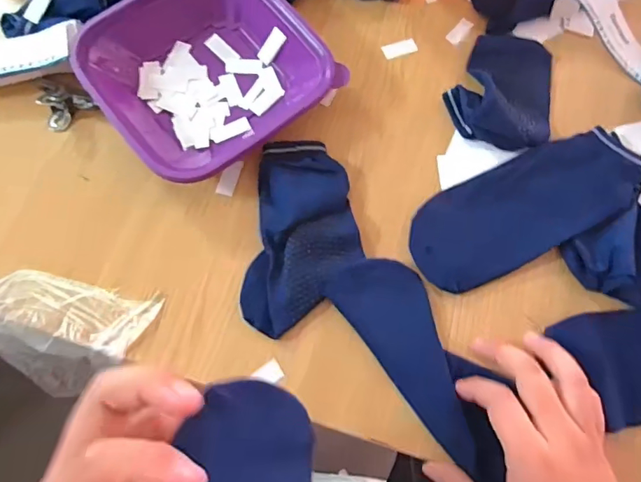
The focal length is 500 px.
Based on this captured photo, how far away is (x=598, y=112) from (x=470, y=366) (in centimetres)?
27.6

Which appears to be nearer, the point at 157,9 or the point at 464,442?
the point at 464,442

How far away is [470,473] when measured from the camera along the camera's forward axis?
356 mm

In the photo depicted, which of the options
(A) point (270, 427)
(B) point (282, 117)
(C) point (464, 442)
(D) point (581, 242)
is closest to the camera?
(A) point (270, 427)

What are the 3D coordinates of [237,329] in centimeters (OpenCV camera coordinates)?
(-6.3, 6.8, 40.8)

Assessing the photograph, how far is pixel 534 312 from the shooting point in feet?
1.320

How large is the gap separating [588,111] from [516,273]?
0.593 feet

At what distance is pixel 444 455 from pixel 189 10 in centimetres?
44.8

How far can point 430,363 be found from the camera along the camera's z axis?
1.258 feet

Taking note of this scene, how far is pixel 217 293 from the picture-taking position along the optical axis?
1.376ft

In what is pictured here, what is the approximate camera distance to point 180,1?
0.470 metres

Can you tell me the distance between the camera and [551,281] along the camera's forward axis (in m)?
0.414

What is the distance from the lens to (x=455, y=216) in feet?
1.339

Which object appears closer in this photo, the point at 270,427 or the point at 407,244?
the point at 270,427

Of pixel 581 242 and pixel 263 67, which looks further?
pixel 263 67

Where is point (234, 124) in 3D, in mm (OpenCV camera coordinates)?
(-78, -108, 461)

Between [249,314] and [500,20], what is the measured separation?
365 mm

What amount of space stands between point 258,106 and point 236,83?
3.5 centimetres

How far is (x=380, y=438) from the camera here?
0.386 meters

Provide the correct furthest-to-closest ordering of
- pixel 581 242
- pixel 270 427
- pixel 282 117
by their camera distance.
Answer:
pixel 282 117 > pixel 581 242 > pixel 270 427

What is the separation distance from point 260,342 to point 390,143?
8.07 inches

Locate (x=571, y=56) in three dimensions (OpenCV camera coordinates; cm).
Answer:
(25.3, -18.6, 46.7)

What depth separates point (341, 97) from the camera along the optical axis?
0.455 meters
